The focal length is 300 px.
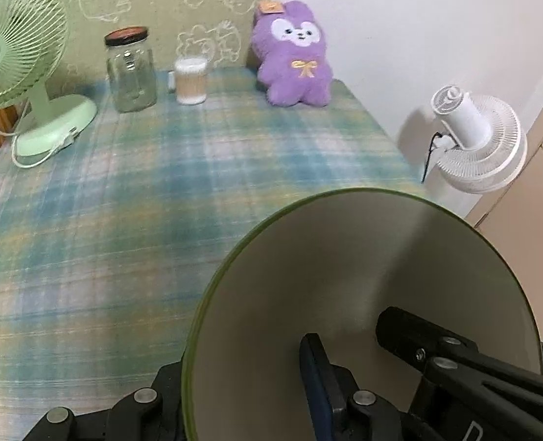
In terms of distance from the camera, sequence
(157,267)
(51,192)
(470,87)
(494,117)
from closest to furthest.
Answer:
(157,267)
(51,192)
(494,117)
(470,87)

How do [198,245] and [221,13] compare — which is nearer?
[198,245]

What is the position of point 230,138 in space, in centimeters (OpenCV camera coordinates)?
(-5.8, -12.0, 42.4)

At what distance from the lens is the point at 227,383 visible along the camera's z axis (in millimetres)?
78

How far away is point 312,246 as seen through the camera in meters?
0.10

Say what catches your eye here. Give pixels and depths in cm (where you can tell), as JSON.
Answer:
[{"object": "small cup", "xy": [191, 80], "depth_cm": 44.3}, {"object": "purple plush toy", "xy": [296, 56], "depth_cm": 46.2}, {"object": "glass jar", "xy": [131, 70]}, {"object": "green fan", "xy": [3, 51]}, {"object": "tabletop", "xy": [115, 212], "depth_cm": 31.6}]

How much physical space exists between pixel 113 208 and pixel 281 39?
1.265ft

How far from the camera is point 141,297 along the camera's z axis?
0.845ft

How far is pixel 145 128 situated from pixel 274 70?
235 millimetres

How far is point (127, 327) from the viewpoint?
0.777ft

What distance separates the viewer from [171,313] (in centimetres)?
25.3

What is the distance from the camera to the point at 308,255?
0.347 ft

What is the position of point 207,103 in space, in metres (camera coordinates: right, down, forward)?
(-0.107, -0.205, 0.485)

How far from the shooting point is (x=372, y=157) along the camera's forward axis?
0.45m

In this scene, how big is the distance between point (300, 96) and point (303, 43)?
0.330ft

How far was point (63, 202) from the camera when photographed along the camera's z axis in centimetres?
31.6

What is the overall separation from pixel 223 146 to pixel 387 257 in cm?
33.7

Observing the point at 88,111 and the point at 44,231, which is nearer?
the point at 44,231
